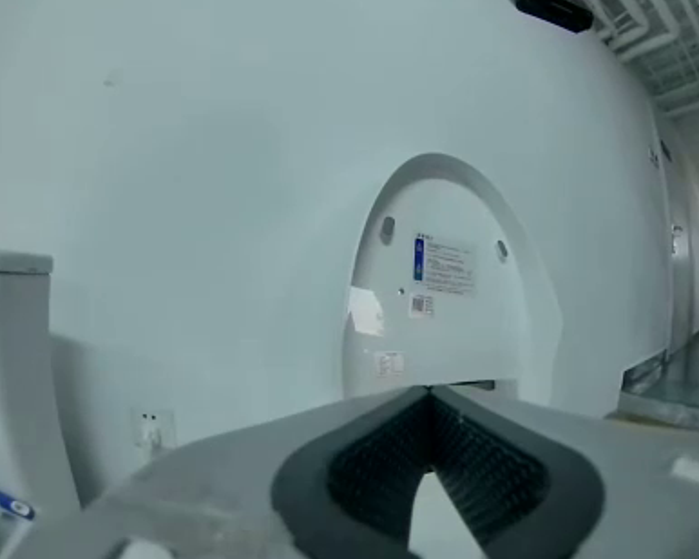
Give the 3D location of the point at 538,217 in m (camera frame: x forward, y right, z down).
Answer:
(0.636, 0.531, -0.170)

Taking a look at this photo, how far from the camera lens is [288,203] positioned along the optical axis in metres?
0.480

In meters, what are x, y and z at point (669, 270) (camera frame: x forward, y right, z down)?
(1.040, 2.089, 0.009)

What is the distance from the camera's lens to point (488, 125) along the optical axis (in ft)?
1.936

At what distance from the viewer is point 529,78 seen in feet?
2.121

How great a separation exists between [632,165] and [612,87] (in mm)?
519

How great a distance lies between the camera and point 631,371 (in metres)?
0.851

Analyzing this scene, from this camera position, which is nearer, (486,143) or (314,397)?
(314,397)

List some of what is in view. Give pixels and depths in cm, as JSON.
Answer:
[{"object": "raised lid", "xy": [440, 303], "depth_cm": 45.2}]

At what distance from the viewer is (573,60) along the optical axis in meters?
0.744

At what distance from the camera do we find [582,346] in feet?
2.310

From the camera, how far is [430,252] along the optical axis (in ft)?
1.529

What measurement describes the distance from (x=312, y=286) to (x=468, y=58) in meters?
0.750

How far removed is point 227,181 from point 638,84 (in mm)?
2805

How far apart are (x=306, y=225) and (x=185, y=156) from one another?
0.248m

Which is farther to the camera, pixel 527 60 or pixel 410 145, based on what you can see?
pixel 527 60

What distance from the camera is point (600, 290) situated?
2.411 feet
